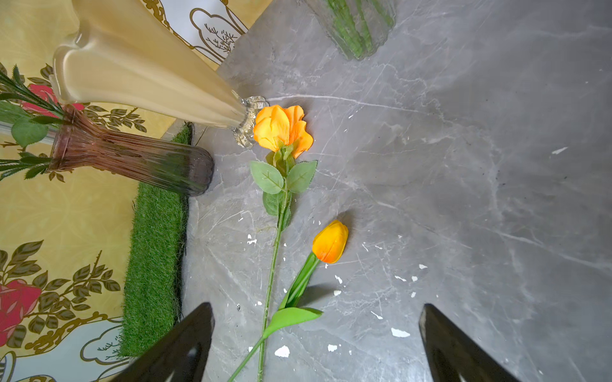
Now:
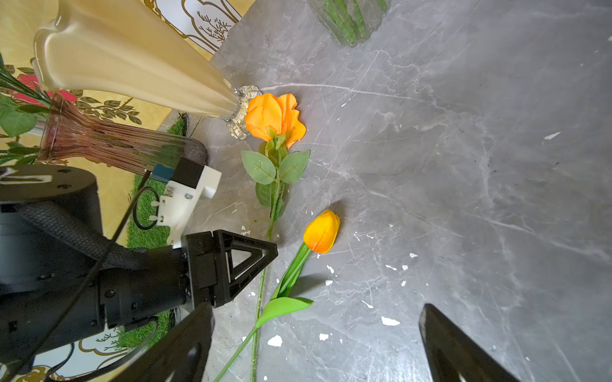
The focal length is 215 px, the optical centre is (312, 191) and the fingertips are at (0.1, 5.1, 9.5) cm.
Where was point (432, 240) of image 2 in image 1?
[441, 251]
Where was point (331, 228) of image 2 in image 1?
[340, 238]
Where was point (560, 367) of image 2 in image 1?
[573, 380]
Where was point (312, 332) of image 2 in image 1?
[320, 343]
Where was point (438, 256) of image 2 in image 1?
[447, 267]
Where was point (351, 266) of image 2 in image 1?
[360, 276]
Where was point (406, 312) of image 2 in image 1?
[416, 324]
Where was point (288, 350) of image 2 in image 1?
[296, 360]
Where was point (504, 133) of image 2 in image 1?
[511, 147]
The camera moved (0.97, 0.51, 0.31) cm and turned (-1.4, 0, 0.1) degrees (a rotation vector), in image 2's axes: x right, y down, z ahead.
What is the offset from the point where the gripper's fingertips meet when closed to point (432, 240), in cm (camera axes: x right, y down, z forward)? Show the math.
Match in image 1: (441, 251)
Lens distortion: small
With the camera's turn undone = (441, 251) rotated by (1.4, 0, -0.1) degrees = (440, 245)
Disparity in x = 440 - 432 = 8 px, too small to triangulate
Estimated depth ~ 19.1 cm
Right of the camera ~ 10.6 cm
Down from the camera ~ 4.0 cm
From the fingertips = (right, down, depth) - fingertips = (10.6, 4.0, 19.1) - (0.1, 5.1, 9.5) = (10.5, -1.1, 9.6) cm
Would closing now pinch that exact spot? no
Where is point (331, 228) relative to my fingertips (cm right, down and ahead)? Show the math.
Match in image 1: (340, 238)
Lens distortion: small
With the camera's turn undone = (340, 238) rotated by (1.4, 0, -0.1) degrees = (340, 232)
Disparity in x = 340 - 331 = 9 px, too small to triangulate
Estimated depth ~ 22.8 cm
Right of the camera ~ 2.0 cm
Down from the camera ~ 3.6 cm
From the fingertips = (right, down, depth) - fingertips = (2.0, 3.6, 22.8) - (0.1, 5.1, 9.5) = (1.9, -1.5, 13.3) cm
Would closing now pinch that exact spot? no
